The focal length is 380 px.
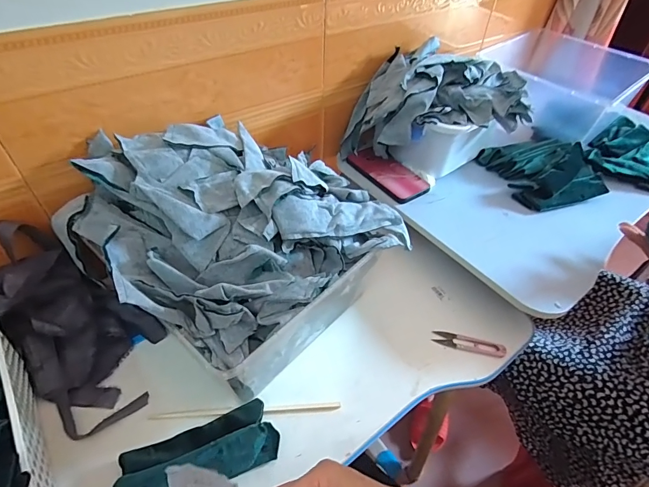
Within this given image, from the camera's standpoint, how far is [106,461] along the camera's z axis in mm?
429

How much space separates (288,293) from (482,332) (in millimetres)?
328

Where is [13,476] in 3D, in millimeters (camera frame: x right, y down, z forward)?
(-254, 191, 321)

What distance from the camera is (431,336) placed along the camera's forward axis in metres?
0.57

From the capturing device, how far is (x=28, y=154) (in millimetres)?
471

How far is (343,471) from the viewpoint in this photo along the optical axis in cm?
30.2

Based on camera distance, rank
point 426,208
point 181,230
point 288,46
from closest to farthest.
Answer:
point 181,230, point 288,46, point 426,208

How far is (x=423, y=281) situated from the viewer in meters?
0.63

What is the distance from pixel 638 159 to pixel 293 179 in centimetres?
82.6

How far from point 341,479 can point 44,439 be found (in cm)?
36.9

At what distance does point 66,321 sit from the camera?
1.640ft

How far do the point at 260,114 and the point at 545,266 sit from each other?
1.690 ft

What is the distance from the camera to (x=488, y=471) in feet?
3.46

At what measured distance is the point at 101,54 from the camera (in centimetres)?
45.8

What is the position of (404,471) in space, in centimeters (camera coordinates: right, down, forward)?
(21.1, 60.0, 100.2)

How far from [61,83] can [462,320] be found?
61.8cm

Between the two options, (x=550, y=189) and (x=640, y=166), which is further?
(x=640, y=166)

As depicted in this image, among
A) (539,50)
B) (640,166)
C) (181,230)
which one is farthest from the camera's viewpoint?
(539,50)

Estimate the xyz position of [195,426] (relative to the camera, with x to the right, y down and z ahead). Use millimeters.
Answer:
(-154, 221, 465)

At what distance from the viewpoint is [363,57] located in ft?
2.30

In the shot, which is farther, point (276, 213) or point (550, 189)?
point (550, 189)

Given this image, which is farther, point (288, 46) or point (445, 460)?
point (445, 460)

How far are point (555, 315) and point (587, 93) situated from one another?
95.4cm
